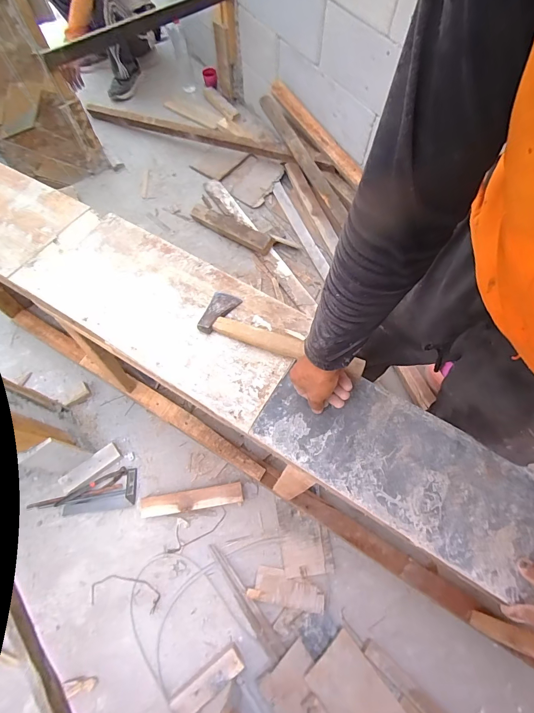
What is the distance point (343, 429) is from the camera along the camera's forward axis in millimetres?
575

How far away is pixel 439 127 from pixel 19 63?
1.830 m

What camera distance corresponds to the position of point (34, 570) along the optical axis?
1.024m

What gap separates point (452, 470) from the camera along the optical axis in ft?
1.800

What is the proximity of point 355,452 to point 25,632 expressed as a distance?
0.620m

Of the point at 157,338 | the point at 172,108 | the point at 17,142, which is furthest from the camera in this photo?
the point at 172,108

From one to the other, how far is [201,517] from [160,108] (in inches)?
86.57

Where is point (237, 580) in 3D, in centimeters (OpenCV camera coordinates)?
(-8.7, 66.4, 100.6)

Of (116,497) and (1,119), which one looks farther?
(1,119)

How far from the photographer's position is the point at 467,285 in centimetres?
43.8

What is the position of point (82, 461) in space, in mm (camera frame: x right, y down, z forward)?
(-600, 341, 1104)

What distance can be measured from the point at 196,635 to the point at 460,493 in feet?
2.859

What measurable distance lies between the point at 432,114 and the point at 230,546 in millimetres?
1137

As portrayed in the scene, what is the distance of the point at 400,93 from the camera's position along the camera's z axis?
0.227m

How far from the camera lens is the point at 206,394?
1.968ft

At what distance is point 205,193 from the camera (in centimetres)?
169.2

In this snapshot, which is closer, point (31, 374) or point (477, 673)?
point (477, 673)

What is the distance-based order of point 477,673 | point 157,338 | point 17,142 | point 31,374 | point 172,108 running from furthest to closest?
point 172,108 > point 17,142 > point 31,374 > point 477,673 > point 157,338

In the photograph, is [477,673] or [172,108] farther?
[172,108]

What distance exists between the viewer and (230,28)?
5.497 feet

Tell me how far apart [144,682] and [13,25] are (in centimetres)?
219.3

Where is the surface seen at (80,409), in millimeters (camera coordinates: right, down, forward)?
(-683, 196, 1245)

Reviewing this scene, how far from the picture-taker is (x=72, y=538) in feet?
3.461
